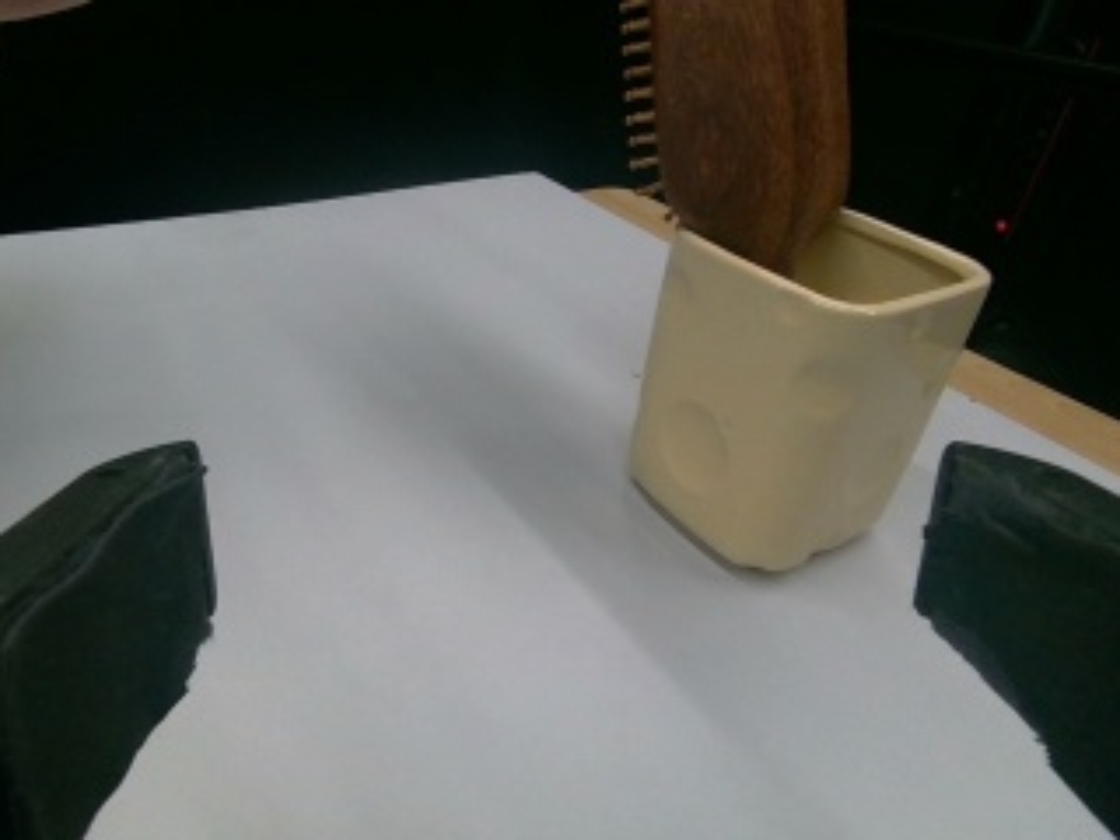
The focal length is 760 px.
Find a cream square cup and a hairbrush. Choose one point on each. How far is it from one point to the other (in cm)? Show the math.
Cream square cup: pixel (796, 365), depth ≈ 22.4 cm
Hairbrush: pixel (733, 61), depth ≈ 23.3 cm
Difference across the image ≈ 9.6 cm
Depth difference = 23.3 − 22.4 = 0.9 cm
Total distance = √(difference across the image² + depth difference²) = √(9.6² + 0.9²) = 9.6 cm
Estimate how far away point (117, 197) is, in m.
0.67
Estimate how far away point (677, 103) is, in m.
0.24
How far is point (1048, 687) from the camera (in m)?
0.07
